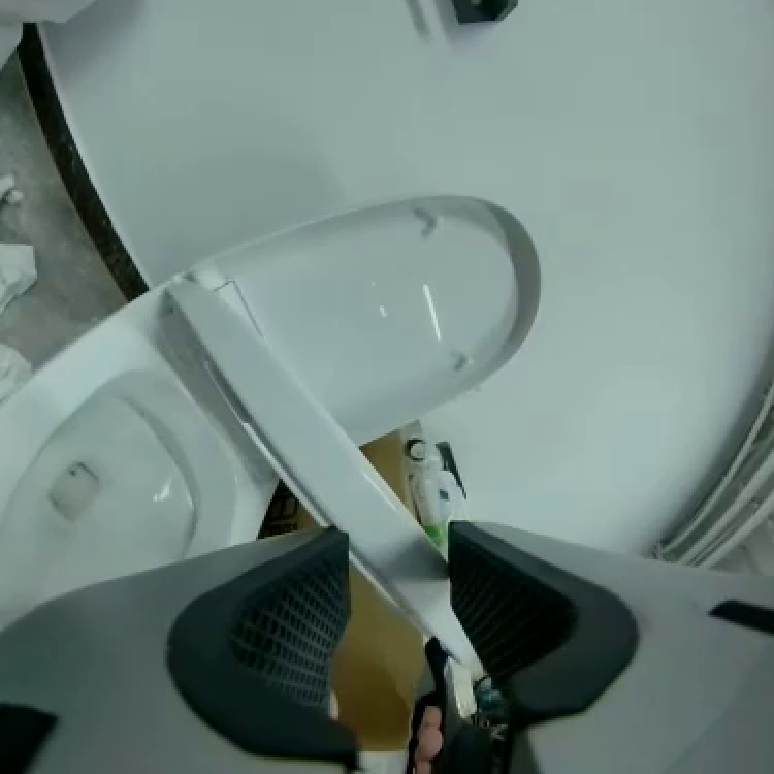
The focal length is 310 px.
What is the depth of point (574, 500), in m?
1.432
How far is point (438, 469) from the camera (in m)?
0.683
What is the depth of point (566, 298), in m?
0.805
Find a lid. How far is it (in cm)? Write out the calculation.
Position in the image: (393, 306)
Edges: (343, 212), (424, 414)
Span in the image = √((424 − 343)² + (414 − 212)²) = 218 px
True span ≈ 37.4 cm
Depth = focal length × true span / span in the image = 310 × 37.4 / 218 = 53.2 cm
